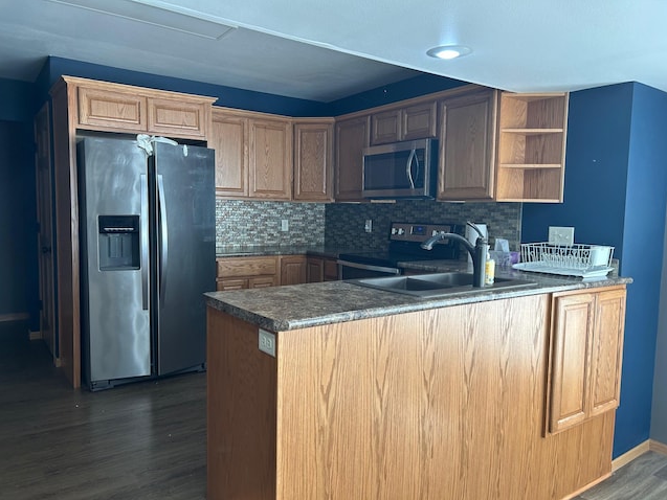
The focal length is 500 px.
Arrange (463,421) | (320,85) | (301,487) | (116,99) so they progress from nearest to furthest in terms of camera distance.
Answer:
1. (301,487)
2. (463,421)
3. (116,99)
4. (320,85)

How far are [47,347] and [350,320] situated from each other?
4077mm

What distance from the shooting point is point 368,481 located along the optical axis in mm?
1750

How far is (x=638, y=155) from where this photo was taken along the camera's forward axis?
2.71 meters

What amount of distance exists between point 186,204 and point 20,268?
3452mm

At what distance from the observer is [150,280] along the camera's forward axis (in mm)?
3616

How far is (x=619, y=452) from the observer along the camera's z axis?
282 centimetres

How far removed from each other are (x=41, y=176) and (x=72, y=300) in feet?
5.47

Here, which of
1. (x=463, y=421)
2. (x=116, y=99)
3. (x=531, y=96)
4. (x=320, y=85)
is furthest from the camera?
(x=320, y=85)

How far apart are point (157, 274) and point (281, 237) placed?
5.70ft

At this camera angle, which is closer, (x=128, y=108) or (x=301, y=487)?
(x=301, y=487)

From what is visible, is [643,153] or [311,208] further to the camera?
[311,208]

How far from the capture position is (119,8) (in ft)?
9.46

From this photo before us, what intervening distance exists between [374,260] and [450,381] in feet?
6.24

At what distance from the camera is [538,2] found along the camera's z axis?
165cm

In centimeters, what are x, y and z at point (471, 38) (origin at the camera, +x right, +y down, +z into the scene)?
(56, -85, 202)

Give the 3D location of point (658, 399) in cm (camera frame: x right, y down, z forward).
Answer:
(195, 90, 301)

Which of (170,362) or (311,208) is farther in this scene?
(311,208)

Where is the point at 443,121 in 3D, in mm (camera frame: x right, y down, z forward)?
(774, -903, 3528)

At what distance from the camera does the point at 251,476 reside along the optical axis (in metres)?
1.74

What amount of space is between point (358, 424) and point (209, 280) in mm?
2482

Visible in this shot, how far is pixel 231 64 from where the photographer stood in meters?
4.01

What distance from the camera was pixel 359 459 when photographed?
1722mm
